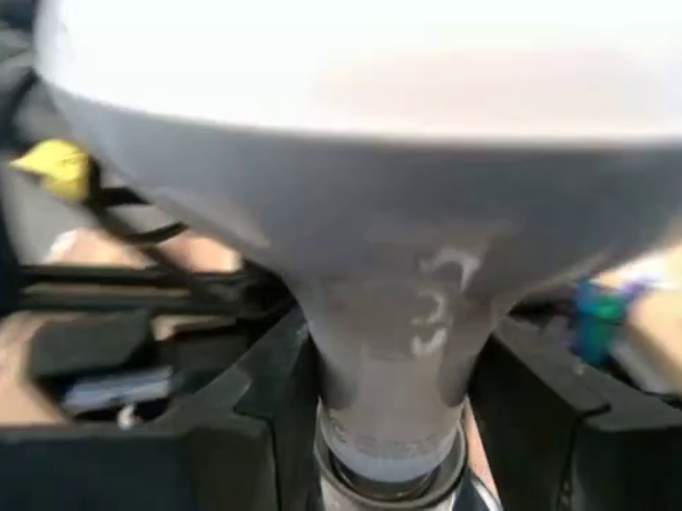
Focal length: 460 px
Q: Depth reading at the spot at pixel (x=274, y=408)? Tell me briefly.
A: That's 64 millimetres.
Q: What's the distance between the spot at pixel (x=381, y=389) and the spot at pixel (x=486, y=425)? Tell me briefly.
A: My estimate is 23 millimetres.
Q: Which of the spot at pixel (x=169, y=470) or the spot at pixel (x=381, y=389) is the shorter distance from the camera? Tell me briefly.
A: That's the spot at pixel (x=169, y=470).
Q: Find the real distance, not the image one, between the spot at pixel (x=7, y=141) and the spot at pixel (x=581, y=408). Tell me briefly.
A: I'd say 545 millimetres.
